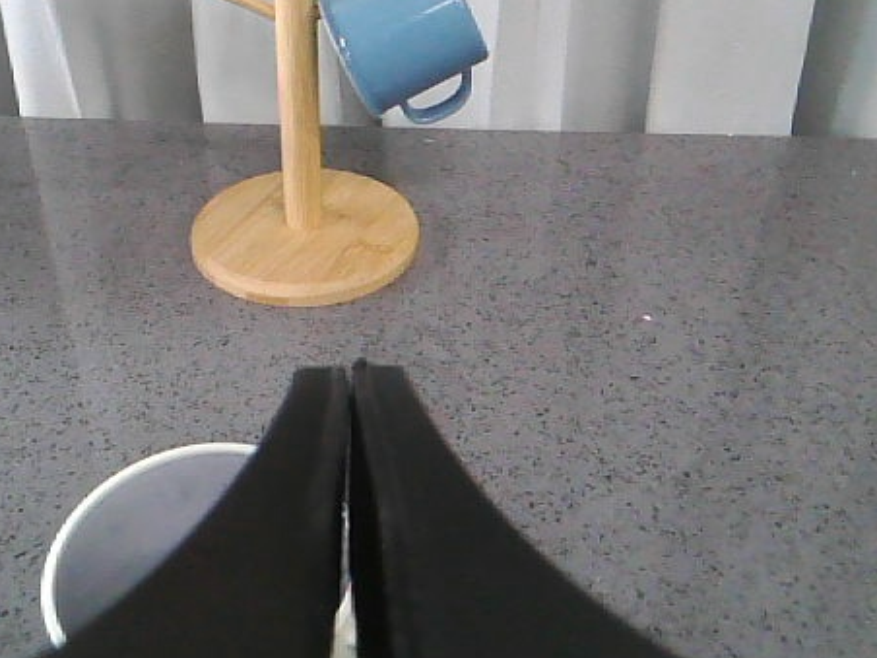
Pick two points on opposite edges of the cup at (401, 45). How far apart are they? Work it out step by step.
Actual size ≈ 6.7 cm
Edges: (346, 70), (472, 14)
Apparent size = √((472 - 346)² + (70 - 14)²) = 138 px
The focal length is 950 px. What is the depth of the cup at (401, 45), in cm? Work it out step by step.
Distance = focal length · actual size / apparent size = 950 · 6.7 / 138 = 46.1 cm
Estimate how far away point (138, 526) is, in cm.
28.0
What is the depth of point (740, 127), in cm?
64.6
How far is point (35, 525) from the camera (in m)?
0.381
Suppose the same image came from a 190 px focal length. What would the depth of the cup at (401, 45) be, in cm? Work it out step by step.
Distance = focal length · actual size / apparent size = 190 · 6.7 / 138 = 9.2 cm
